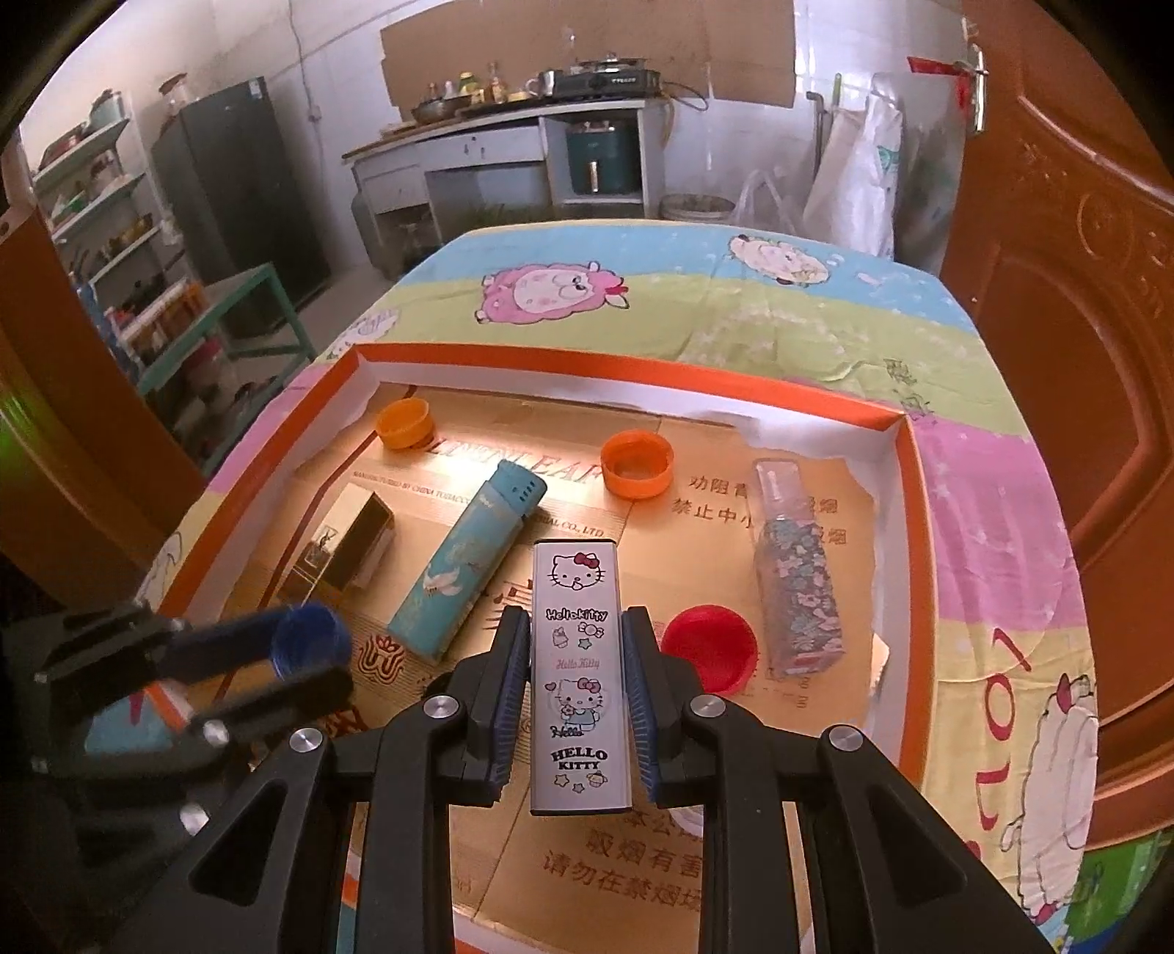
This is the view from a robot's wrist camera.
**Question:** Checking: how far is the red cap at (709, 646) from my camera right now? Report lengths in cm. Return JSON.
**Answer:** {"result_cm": 13.3}

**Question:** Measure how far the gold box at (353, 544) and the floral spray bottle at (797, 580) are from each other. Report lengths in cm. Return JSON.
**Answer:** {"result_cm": 16.6}

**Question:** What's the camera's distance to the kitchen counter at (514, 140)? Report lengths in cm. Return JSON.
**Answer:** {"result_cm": 113.6}

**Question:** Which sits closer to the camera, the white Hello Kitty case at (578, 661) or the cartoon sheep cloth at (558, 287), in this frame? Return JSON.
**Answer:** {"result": "white Hello Kitty case"}

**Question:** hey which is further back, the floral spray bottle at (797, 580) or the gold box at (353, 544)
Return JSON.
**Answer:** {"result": "gold box"}

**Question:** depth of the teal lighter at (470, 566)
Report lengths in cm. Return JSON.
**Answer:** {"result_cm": 15.8}

